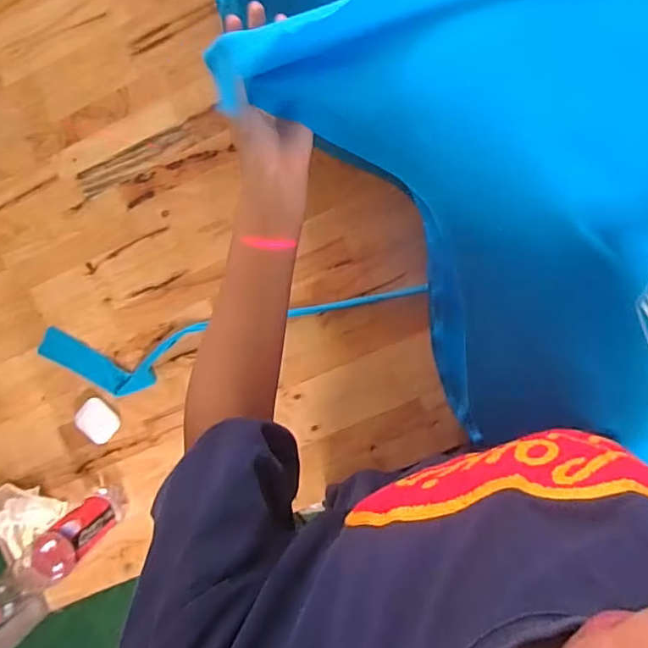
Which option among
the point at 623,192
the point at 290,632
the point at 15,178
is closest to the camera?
the point at 290,632

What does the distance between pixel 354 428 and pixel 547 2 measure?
539 millimetres

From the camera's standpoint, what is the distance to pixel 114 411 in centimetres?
76.5

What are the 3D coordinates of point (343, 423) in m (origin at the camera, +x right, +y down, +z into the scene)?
(0.031, 0.121, 0.714)

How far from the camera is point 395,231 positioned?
634 millimetres

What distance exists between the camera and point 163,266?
72.5 cm

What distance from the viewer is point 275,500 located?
39.1 cm

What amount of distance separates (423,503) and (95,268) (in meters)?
0.564

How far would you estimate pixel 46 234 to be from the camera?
734mm

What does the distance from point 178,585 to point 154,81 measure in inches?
23.08

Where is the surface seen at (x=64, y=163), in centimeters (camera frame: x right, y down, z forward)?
(-33.7, -21.8, 70.7)

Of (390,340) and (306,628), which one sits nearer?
(306,628)

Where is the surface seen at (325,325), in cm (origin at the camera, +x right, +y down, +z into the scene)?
(0.6, -0.4, 68.2)

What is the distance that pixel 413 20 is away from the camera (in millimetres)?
382

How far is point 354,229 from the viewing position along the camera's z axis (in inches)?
25.43

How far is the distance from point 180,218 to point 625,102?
1.778 ft

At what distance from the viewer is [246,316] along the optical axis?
0.446 meters

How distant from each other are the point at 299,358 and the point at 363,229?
18.5cm

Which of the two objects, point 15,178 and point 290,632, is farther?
point 15,178

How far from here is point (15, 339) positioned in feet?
2.587

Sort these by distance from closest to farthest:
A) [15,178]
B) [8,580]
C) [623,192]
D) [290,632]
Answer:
[290,632], [623,192], [8,580], [15,178]

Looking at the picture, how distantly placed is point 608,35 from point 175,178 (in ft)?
1.740
